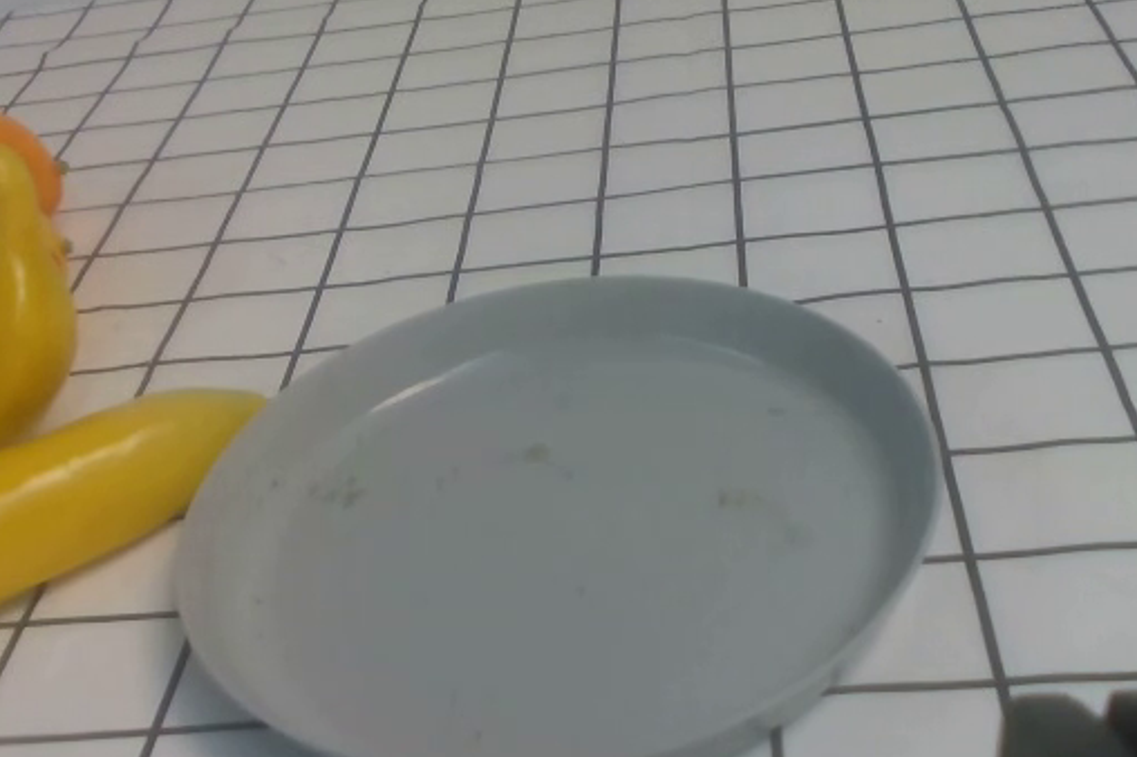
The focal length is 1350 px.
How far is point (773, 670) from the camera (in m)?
0.31
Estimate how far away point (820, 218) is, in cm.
47.0
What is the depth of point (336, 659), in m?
0.33
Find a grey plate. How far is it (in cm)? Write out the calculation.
Pixel: (553, 534)
Opposite edges: (175, 569), (933, 511)
Apparent size = sqrt((933 - 175)**2 + (569 - 511)**2) = 760 px
Physical size ~ 18.9 cm
Distance = focal length * physical size / apparent size = 1350 * 18.9 / 760 = 33.6 cm
